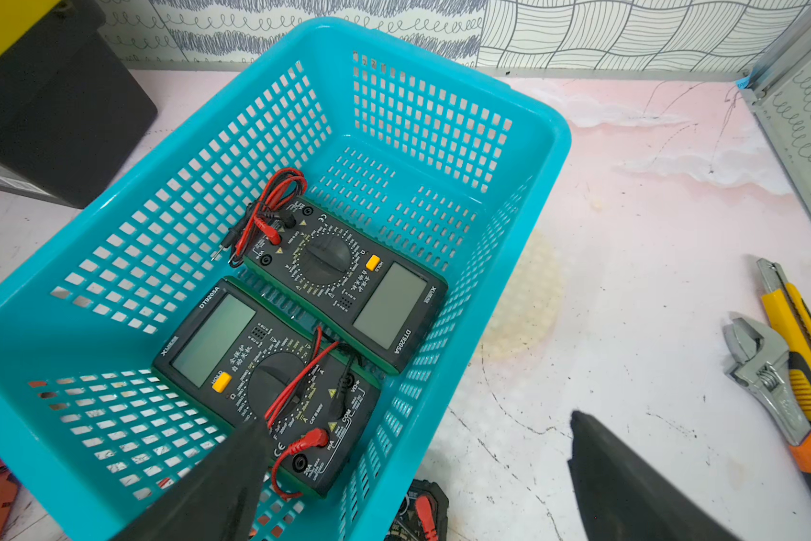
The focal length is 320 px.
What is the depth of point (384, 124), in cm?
34.4
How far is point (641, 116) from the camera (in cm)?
39.6
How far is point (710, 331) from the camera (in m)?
0.289
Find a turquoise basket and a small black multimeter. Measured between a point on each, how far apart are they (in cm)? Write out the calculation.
Turquoise basket: at (429, 153), depth ≈ 33.7 cm
Small black multimeter: at (352, 280), depth ≈ 27.5 cm
Offset across the image ≈ 13.7 cm
Depth offset = 33.7 - 27.5 = 6.2 cm
Total distance = √(offset across the image² + depth offset²) = √(13.7² + 6.2²) = 15.0 cm
